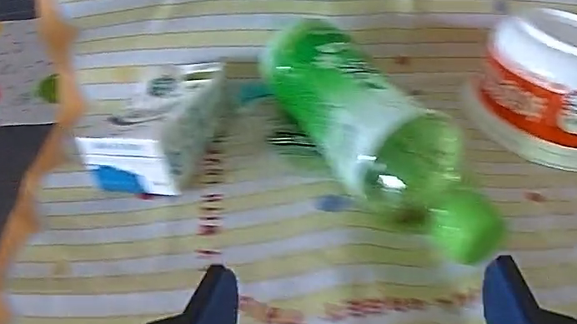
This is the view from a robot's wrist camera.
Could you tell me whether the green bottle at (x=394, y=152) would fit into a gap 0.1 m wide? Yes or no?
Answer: yes
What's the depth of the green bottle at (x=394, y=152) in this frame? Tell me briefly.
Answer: The green bottle at (x=394, y=152) sits about 0.259 m away.
